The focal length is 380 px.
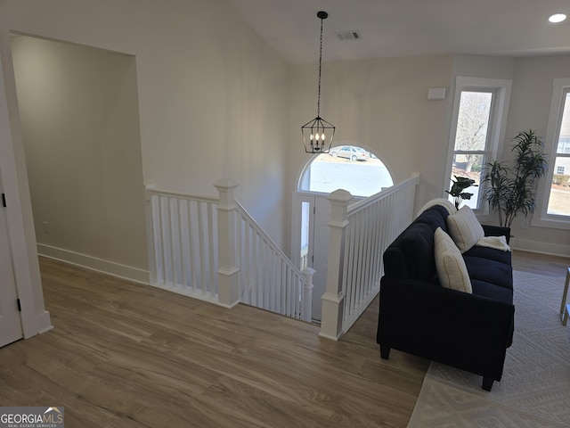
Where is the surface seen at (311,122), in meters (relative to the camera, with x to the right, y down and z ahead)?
(0.42, -1.45, 6.03)

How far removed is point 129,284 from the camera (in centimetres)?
373

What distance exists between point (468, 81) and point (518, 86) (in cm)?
74

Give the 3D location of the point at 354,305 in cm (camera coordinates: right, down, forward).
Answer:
(59, 79, 327)

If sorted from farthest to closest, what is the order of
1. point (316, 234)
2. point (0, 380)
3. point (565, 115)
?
point (316, 234)
point (565, 115)
point (0, 380)

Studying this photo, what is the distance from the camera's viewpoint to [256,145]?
5.48 meters

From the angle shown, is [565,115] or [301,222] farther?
[301,222]

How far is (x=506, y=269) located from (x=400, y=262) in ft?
4.61

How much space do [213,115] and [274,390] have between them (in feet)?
10.6

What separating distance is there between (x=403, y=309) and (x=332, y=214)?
0.80 metres

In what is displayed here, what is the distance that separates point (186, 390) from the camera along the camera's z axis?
88.7 inches

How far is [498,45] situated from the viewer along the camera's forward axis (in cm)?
468

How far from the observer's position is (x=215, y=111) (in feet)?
14.8

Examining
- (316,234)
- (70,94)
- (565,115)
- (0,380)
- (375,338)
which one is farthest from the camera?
(316,234)

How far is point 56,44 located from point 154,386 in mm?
3491

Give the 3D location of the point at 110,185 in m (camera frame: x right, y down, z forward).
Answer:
(-1.74, -0.28, 3.79)

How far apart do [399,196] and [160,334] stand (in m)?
2.91

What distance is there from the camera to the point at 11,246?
260 centimetres

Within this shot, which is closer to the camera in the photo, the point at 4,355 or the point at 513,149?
the point at 4,355

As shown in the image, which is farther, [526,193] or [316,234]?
[316,234]

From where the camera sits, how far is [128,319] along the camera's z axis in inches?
121

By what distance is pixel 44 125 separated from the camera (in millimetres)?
4098

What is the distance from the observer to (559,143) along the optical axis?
5199 millimetres
